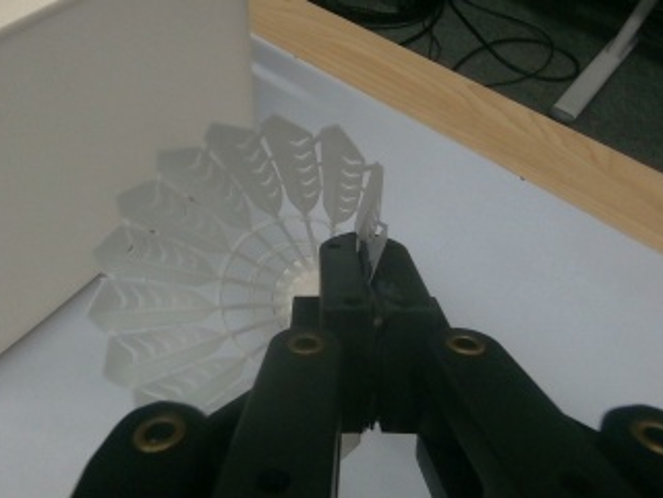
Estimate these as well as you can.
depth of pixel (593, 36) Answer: Looks like 59.1 in.
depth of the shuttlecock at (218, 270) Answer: Looks like 6.6 in.
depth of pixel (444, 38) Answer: Looks like 57.5 in.
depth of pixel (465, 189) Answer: Looks like 11.9 in.
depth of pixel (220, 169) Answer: Looks like 6.4 in.
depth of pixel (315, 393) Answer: Looks like 2.4 in.
